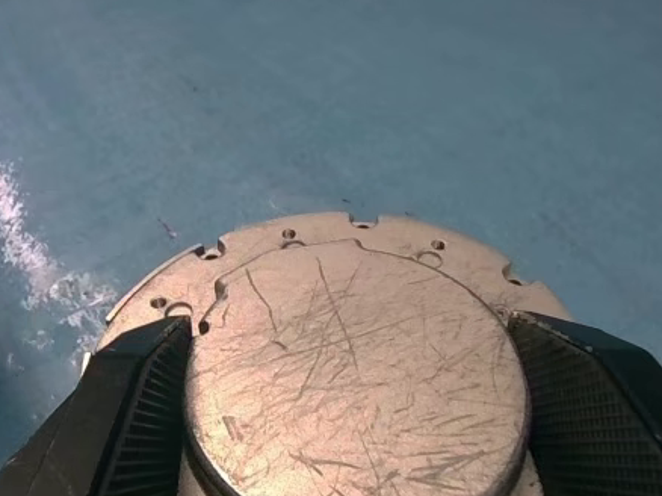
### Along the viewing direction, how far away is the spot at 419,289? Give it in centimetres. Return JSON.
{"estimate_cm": 10.9}

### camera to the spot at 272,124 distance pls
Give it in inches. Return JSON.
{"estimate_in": 9.5}

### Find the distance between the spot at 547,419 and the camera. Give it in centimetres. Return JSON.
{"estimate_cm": 9.1}

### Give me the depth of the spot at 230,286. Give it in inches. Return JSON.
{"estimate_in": 4.3}

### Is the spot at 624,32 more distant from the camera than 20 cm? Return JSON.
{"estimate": true}

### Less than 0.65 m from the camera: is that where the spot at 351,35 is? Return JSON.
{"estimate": true}

